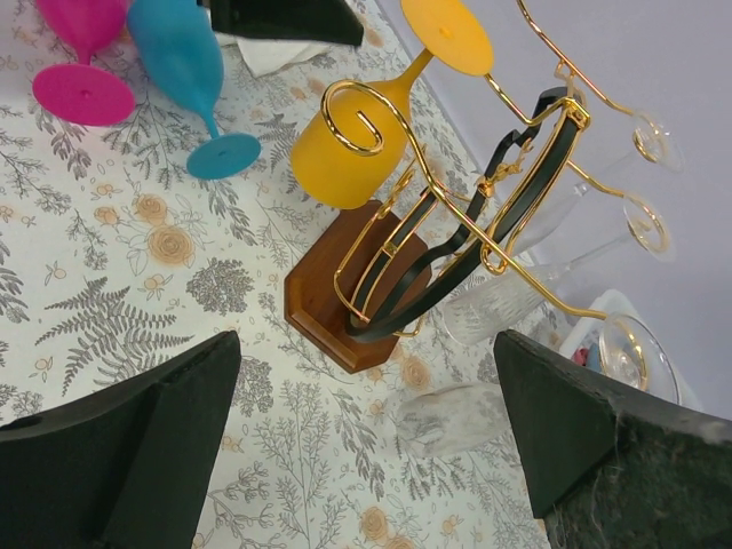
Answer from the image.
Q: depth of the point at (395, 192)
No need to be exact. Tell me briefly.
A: The point at (395, 192) has a depth from the camera of 41 centimetres.
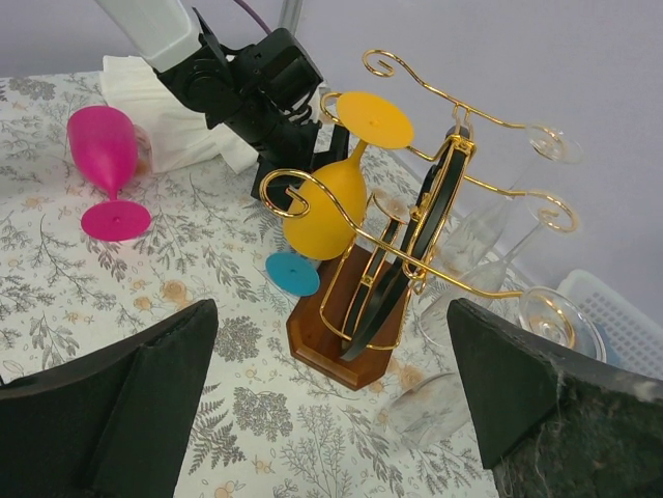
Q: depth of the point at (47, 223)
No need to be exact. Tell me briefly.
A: The point at (47, 223) has a depth from the camera of 49 centimetres.
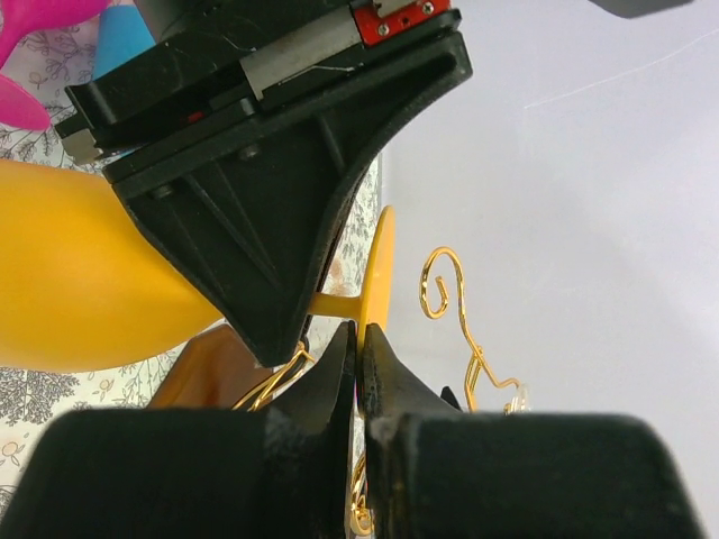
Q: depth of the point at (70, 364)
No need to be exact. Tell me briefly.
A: The point at (70, 364) has a depth from the camera of 15 centimetres.
